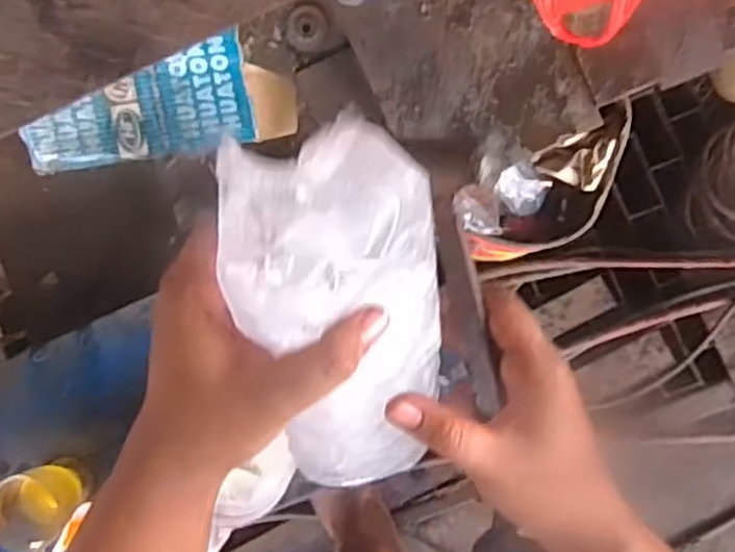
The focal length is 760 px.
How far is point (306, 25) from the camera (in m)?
1.285
